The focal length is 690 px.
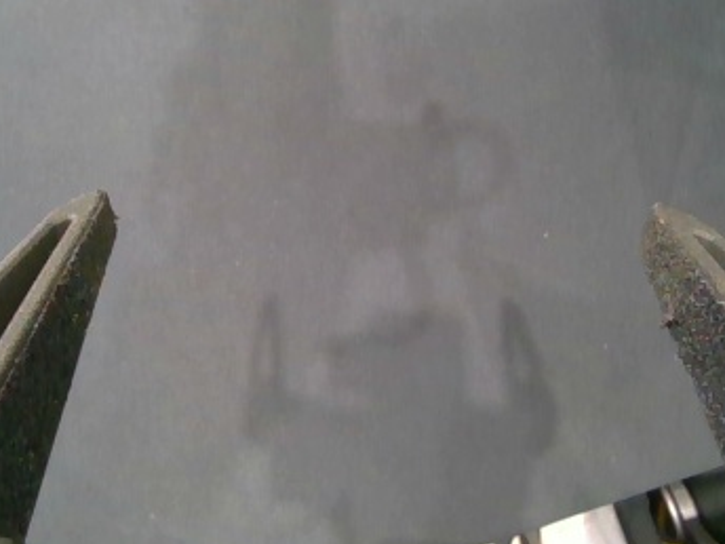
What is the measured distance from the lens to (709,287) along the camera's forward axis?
106 mm

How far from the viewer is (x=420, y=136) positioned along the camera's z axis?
31.2cm

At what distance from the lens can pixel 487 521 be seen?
307 millimetres

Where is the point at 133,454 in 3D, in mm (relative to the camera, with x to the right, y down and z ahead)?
(-106, 84, 312)

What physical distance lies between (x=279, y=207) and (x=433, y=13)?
11.4 cm

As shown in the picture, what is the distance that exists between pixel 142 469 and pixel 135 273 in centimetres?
9.0

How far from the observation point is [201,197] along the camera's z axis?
31.4 centimetres

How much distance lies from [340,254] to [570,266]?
10.2cm

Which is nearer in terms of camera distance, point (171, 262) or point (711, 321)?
point (711, 321)

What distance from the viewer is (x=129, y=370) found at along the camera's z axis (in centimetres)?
31.3

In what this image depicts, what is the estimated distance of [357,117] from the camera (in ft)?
1.028

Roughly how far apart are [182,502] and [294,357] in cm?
8.4

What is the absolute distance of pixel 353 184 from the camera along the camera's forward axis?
31.3cm

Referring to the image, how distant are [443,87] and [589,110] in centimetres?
6.6

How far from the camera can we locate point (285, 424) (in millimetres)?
311

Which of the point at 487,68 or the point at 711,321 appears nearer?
the point at 711,321

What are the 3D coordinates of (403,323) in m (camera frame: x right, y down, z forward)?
(0.018, 0.023, 0.311)

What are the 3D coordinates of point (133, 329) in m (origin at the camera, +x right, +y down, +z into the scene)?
(-0.107, 0.027, 0.314)

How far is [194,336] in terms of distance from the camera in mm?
313

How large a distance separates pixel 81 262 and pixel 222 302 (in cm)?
20.8
